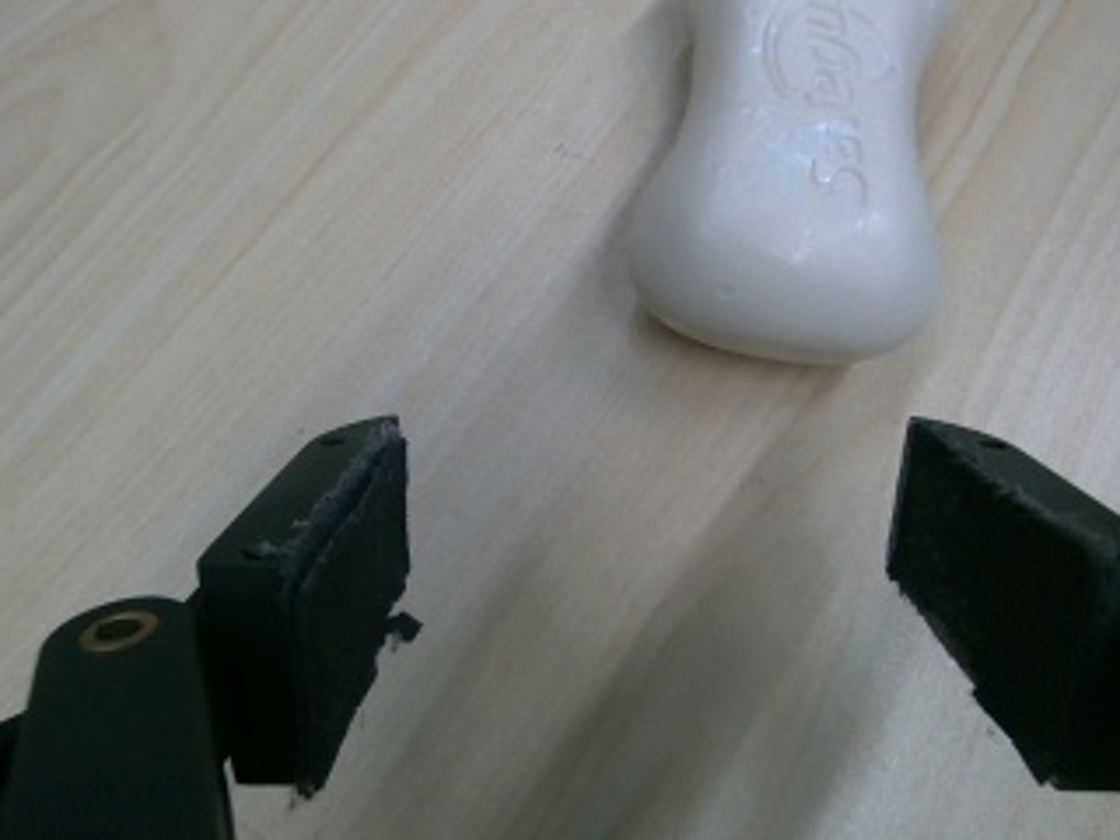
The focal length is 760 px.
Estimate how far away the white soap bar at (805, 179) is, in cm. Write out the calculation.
True size ≈ 4.3 cm
Edges: (653, 176), (923, 183)
Size in the image = sqrt((923 - 653)^2 + (183 - 176)^2) = 270 px
Distance = focal length * true size / size in the image = 760 * 4.3 / 270 = 12.1 cm
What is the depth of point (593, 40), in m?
0.17
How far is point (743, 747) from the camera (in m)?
0.12
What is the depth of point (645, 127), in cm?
15.8
